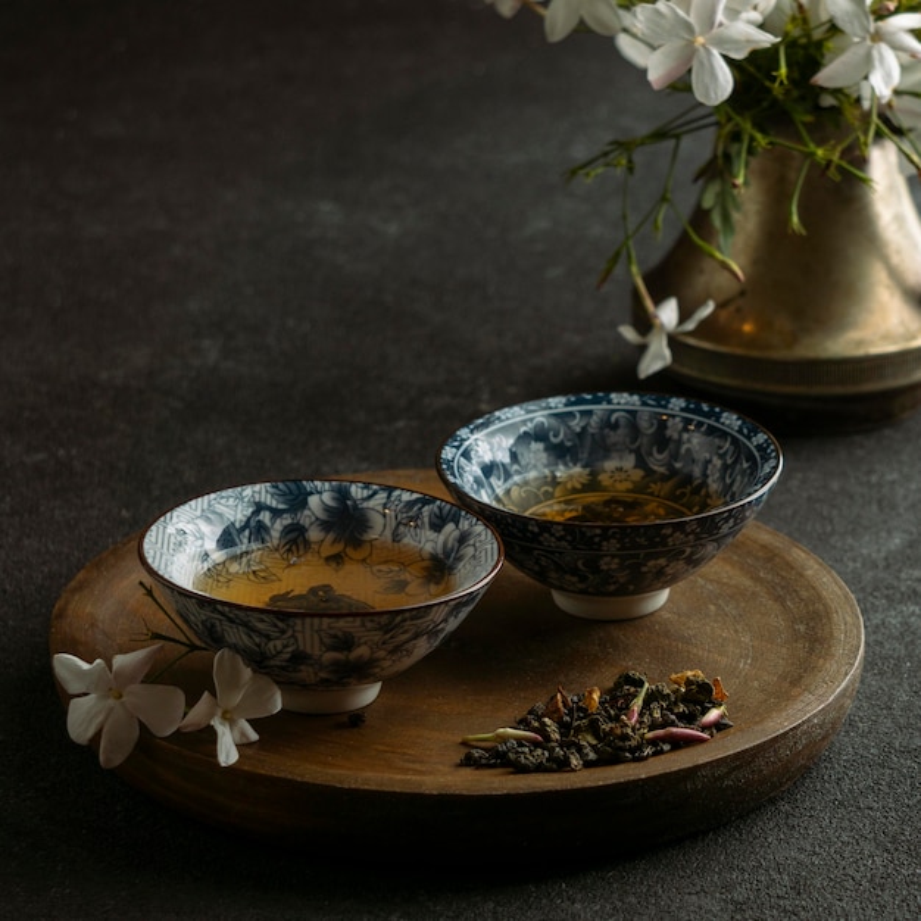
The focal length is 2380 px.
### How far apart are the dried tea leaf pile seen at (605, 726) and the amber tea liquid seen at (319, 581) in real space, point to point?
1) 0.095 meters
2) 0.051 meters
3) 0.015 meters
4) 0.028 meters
1

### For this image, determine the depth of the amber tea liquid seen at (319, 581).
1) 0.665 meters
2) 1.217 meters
1

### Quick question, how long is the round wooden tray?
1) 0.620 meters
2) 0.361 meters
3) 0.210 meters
3

